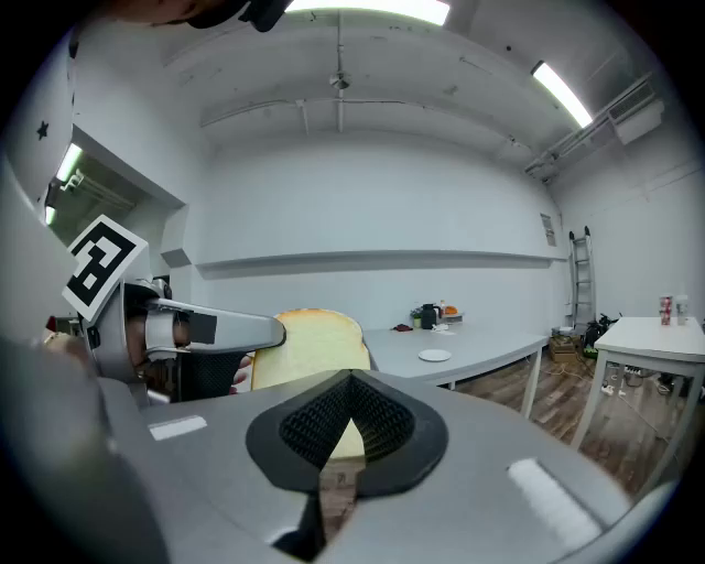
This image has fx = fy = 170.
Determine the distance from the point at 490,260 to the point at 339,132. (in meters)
about 2.33 m

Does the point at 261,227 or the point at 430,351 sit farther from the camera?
the point at 261,227

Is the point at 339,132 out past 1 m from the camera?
yes

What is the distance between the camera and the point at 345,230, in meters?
about 1.45 m

